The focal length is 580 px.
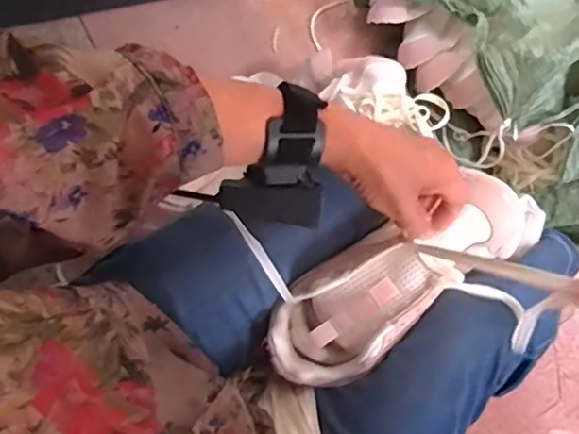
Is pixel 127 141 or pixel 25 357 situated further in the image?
pixel 127 141

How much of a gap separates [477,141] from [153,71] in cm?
66.9

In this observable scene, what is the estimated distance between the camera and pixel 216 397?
0.433 meters

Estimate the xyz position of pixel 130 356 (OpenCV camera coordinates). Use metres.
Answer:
(-0.096, 0.085, 0.361)

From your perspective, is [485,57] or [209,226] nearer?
[209,226]

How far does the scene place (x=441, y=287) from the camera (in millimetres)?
471

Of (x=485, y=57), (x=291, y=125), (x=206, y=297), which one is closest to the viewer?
(x=291, y=125)

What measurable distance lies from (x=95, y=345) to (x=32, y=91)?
14.1cm

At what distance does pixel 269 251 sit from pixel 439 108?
1.144 feet

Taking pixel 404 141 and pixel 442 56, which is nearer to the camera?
pixel 404 141

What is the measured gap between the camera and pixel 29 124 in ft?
0.882

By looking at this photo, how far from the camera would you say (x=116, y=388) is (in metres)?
0.334

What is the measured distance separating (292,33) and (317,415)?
0.708 m

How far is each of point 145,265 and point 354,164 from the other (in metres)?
0.219

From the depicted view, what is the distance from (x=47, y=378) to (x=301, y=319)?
0.263 meters

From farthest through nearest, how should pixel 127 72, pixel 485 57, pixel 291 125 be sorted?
pixel 485 57 > pixel 291 125 > pixel 127 72

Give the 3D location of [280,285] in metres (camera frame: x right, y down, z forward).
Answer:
(-0.008, 0.058, 0.496)

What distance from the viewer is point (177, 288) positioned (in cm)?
47.7

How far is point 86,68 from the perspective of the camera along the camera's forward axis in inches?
11.61

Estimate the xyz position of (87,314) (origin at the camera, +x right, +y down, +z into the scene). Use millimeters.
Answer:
(-113, 55, 333)

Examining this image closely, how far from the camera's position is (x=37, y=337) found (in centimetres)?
28.6

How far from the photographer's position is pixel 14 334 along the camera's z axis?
0.887ft

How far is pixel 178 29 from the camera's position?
3.331ft
